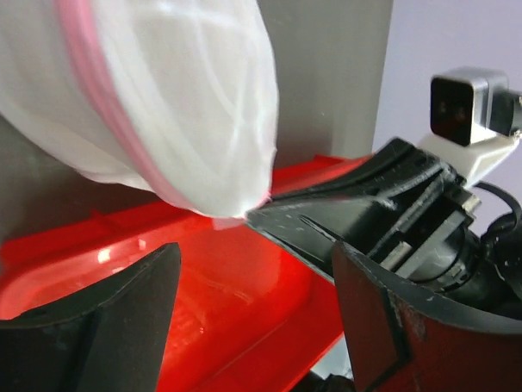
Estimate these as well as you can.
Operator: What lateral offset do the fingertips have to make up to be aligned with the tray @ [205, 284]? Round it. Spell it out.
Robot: left: five centimetres
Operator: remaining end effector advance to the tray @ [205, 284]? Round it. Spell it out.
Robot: nine centimetres
